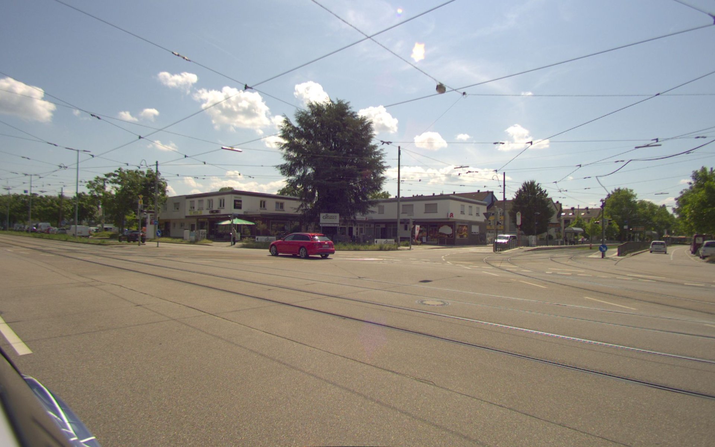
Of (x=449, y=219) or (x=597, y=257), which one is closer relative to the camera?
(x=597, y=257)

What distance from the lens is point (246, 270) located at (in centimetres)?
1462

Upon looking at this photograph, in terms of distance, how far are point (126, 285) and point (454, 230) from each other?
1943 inches

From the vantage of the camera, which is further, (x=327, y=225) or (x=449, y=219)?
(x=449, y=219)

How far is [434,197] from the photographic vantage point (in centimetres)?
5484

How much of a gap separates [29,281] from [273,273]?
23.3ft

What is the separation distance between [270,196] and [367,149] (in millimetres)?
18345

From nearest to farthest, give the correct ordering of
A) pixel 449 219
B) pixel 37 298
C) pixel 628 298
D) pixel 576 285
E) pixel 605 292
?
pixel 37 298 < pixel 628 298 < pixel 605 292 < pixel 576 285 < pixel 449 219

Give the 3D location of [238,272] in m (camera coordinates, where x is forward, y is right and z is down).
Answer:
(13.74, -4.21, 1.82)

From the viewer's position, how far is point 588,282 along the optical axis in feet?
42.9

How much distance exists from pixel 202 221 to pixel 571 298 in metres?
59.3

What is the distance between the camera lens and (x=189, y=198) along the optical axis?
59887 mm

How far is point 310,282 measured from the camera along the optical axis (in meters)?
11.5

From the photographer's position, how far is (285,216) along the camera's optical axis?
52.9m

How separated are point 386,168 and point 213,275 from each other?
121 ft

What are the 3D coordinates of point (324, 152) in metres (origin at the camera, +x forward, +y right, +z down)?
(42.74, -3.19, -7.78)

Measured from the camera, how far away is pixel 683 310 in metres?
7.92

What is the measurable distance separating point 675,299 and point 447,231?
46604 mm

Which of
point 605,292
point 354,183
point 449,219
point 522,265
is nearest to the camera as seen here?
point 605,292

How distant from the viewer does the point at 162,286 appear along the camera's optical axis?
10170 mm

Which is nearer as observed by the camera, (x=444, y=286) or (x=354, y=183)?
(x=444, y=286)

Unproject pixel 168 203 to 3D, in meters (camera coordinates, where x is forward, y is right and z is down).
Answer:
(64.80, -32.09, -3.18)

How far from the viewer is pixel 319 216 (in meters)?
49.1
